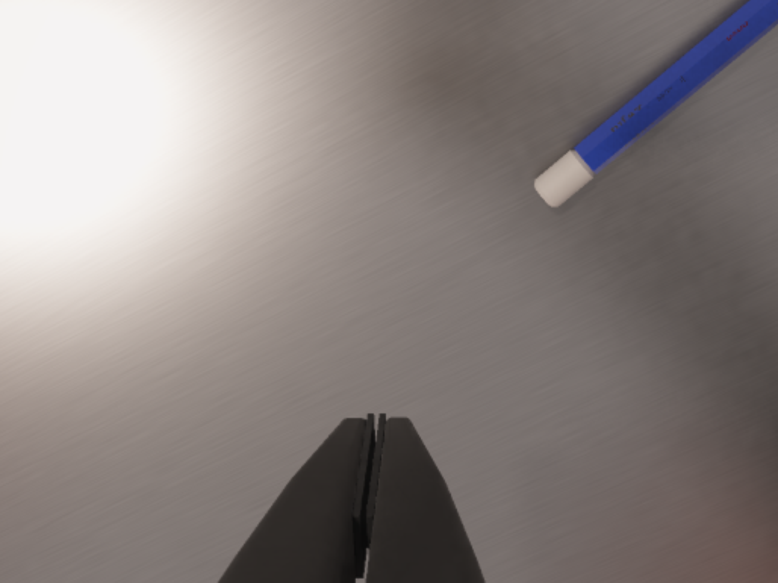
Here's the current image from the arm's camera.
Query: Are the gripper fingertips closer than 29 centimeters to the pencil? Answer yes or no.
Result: yes
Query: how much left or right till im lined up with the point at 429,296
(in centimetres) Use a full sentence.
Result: The lateral shift required before the jaws line up with the point at 429,296 is 0.5 centimeters right.
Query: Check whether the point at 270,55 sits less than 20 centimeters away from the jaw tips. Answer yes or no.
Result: yes
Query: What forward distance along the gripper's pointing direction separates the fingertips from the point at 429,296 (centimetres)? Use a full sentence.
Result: Measured along the approach axis, the fingertips are short of the point at 429,296 by 9.8 centimeters.
